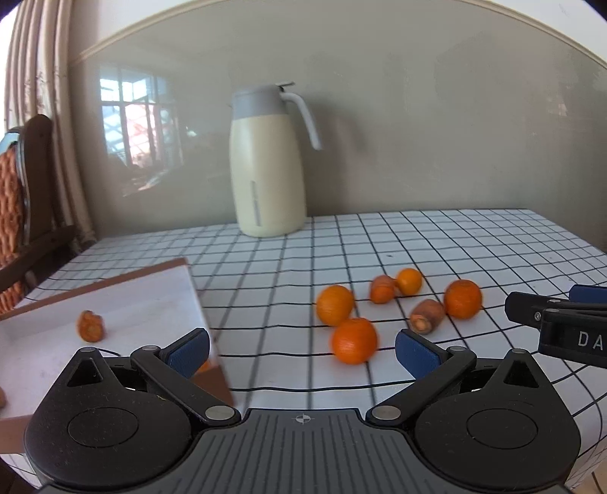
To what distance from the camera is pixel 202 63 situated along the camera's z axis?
0.496 metres

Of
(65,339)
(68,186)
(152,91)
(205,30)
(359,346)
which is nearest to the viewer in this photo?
(359,346)

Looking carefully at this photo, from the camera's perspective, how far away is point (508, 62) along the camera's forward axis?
43.3cm

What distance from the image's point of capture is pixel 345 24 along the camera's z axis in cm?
44.8

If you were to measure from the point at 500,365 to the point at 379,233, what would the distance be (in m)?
0.425

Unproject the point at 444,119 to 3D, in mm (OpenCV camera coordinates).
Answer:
(319, -323, 525)

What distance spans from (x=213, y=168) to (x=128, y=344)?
0.460 m

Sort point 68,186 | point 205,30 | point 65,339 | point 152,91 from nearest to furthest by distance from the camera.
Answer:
point 65,339, point 205,30, point 152,91, point 68,186

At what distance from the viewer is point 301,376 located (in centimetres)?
21.9

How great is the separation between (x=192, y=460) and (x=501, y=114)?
79.2 centimetres

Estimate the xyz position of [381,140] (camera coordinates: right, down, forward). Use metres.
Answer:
(0.168, -0.264, 0.558)

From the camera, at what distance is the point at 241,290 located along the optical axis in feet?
1.155

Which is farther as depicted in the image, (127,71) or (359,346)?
(127,71)

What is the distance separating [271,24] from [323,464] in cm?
69.8

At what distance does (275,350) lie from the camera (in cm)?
24.9

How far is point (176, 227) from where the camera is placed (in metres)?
0.663

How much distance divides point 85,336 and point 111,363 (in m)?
0.248

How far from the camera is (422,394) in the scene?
2.62 inches

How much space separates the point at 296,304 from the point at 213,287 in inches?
4.95

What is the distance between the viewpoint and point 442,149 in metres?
0.554

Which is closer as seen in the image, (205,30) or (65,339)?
(65,339)

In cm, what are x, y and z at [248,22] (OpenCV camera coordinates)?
(-12.2, -53.4, 45.2)

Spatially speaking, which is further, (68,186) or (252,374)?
(68,186)
